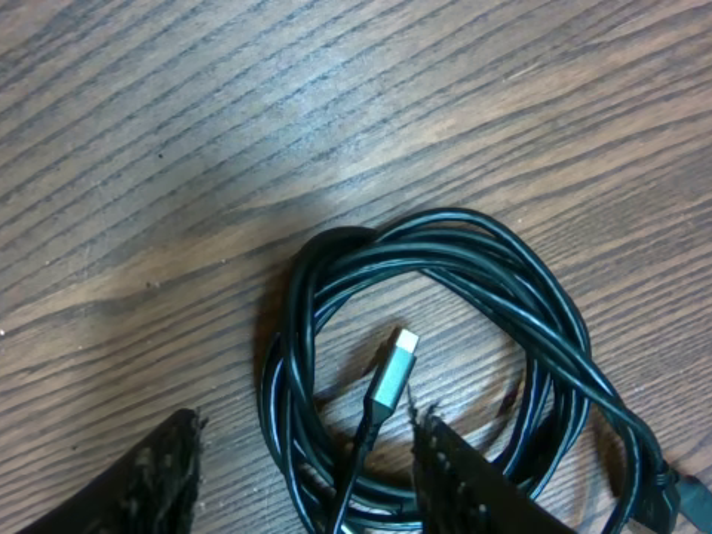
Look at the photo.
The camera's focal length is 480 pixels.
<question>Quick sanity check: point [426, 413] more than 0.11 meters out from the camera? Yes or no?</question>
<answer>yes</answer>
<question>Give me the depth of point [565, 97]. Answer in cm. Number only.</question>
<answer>17.8</answer>
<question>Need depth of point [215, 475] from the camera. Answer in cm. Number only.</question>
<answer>17.5</answer>
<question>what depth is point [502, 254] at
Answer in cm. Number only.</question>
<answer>17.1</answer>
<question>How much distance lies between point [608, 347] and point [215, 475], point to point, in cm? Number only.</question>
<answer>15.9</answer>
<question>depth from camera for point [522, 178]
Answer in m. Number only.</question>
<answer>0.180</answer>
